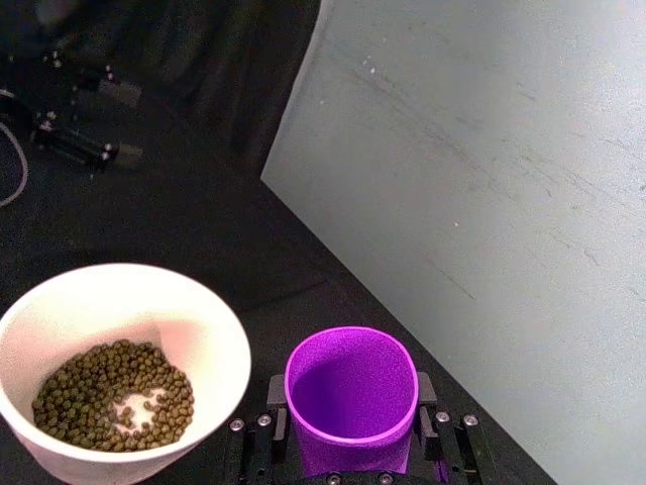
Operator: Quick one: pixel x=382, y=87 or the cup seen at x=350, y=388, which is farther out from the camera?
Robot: Pixel x=382, y=87
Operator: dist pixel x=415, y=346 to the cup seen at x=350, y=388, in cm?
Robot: About 30.2 cm
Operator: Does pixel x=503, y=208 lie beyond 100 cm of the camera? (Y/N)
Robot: N
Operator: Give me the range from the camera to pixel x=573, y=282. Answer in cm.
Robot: About 60.2 cm
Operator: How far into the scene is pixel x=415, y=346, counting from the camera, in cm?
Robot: About 45.0 cm
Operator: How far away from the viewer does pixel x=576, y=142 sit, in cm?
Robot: About 57.5 cm
